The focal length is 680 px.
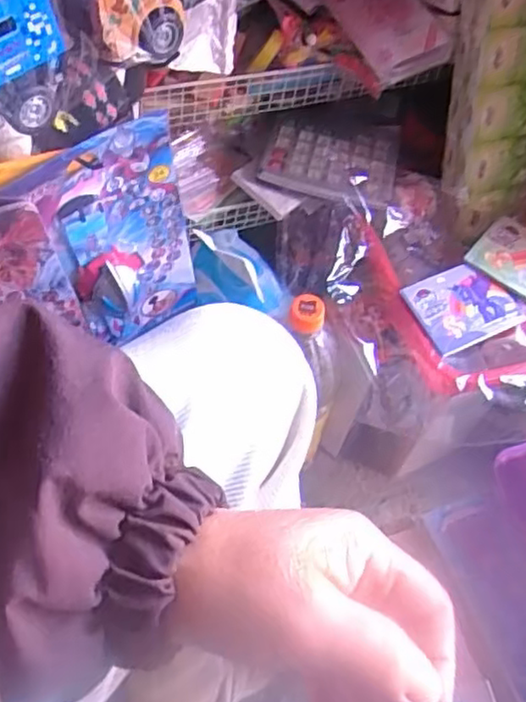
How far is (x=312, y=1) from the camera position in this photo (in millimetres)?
612

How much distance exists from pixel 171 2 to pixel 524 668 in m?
0.403

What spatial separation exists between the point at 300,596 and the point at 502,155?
0.546m

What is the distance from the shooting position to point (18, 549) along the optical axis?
0.219 m

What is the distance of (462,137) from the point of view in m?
0.639

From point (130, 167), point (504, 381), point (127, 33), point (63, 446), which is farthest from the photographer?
point (504, 381)

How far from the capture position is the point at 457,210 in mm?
677

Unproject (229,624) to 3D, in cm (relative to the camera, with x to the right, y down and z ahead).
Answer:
(-1.2, 9.0, 23.5)

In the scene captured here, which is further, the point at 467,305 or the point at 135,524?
the point at 467,305

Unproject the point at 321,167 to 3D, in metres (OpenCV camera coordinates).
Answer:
(0.058, -0.184, 0.664)

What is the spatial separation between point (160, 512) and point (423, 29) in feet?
1.750

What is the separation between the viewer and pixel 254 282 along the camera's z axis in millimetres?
672

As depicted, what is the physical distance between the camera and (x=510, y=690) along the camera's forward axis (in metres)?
0.346

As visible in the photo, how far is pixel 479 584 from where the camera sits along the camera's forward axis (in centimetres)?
36.8

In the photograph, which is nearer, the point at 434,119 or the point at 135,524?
the point at 135,524

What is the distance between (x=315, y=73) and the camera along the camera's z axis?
612mm

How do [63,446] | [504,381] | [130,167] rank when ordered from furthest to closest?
[504,381] → [130,167] → [63,446]

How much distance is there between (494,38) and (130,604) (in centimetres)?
54.6

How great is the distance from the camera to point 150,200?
536mm

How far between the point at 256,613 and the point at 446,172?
1.783ft

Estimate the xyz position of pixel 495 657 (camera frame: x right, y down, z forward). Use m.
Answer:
(0.111, 0.146, 0.351)

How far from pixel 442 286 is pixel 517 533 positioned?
28.8 cm

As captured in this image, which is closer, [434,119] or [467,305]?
[467,305]
